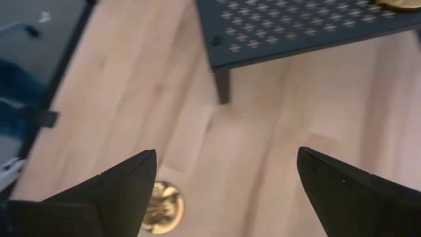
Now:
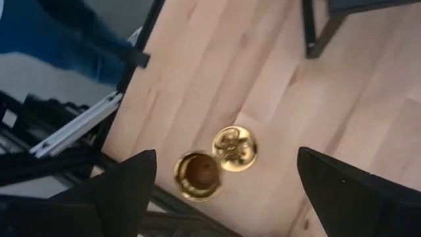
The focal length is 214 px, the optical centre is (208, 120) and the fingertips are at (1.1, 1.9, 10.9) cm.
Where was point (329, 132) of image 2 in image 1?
[251, 174]
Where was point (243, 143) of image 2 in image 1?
[164, 201]
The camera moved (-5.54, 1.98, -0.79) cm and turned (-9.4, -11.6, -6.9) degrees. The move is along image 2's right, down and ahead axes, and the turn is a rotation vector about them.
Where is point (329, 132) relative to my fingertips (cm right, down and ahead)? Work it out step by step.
Same point in image 1: (251, 174)
Lens distortion: small
Corrected for the turn = (251, 174) rotated by (9.4, 11.6, 6.9) degrees = (291, 147)
Shift in x = 291 - 329 = -38 px
Pixels from centre = 291 - 208 = 83 px
Depth = (focal length * move right - pixels from centre * move ahead) / shift = (214 * (-5.54) - 83 * (-0.79)) / (-38) = (-1185.56 - (-65.57)) / (-38) = -1119.99 / (-38) = 29.5 cm
Right of the camera = (x - centre x) * depth / focal length = (329 - 208) * 29.5 / 214 = 16.7 cm
Down from the camera = (y - centre y) * depth / focal length = (132 - 120) * 29.5 / 214 = 1.7 cm
Offset = (right, down, depth) - fingertips = (16.7, 1.7, 29.5) - (1.1, 1.9, 10.9) = (15.6, -0.2, 18.6) cm
Would closing now pinch that exact spot? no
